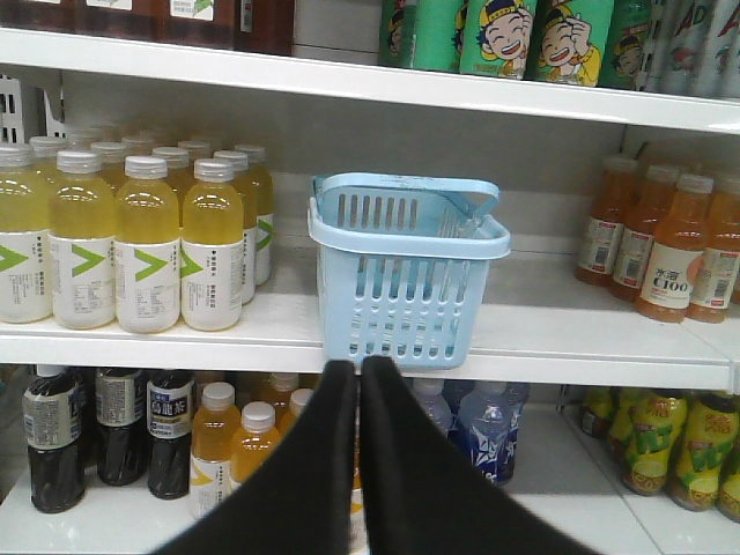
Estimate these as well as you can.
Is the light blue basket inside 300 millimetres of the manipulator's finger tips?
A. No
B. Yes

A

